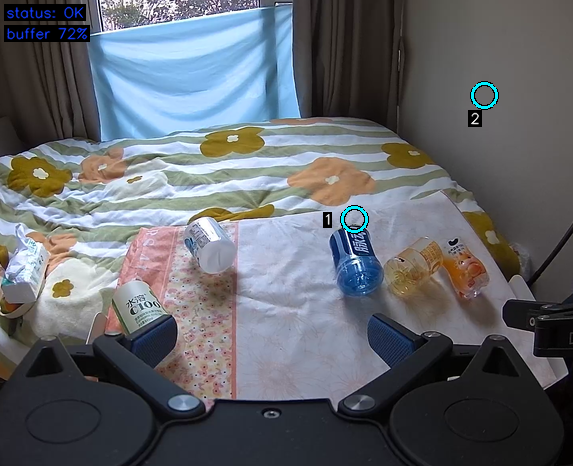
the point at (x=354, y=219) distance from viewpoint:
54 cm
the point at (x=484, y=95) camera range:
85 cm
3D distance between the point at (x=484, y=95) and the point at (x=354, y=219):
85 cm
